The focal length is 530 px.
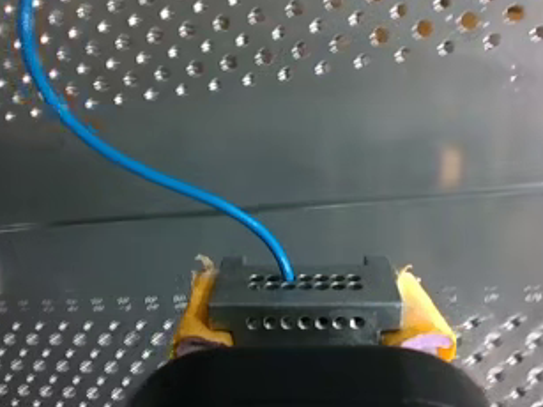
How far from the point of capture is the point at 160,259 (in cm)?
32.7

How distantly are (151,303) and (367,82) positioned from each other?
0.188 metres

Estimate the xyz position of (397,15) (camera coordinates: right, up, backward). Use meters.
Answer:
(0.059, 0.089, -0.252)

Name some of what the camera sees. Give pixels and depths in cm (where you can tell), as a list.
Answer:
- black connector (308, 310): 10.8 cm
- blue cable (121, 163)

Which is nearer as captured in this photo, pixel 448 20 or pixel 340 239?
pixel 448 20

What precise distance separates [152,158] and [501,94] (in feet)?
0.621

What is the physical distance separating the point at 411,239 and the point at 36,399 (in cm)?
29.1

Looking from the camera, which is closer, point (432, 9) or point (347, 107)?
point (432, 9)

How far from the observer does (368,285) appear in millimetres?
114

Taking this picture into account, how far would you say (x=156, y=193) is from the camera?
317 millimetres

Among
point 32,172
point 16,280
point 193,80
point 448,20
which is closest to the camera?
point 448,20

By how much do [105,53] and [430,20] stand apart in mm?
177

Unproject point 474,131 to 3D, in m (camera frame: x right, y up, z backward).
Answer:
(0.097, 0.034, -0.252)

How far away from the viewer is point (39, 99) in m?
0.329

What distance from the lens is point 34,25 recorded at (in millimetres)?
318

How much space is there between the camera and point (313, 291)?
11.3 cm

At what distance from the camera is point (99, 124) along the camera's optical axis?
319 millimetres

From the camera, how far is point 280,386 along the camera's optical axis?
7.4cm
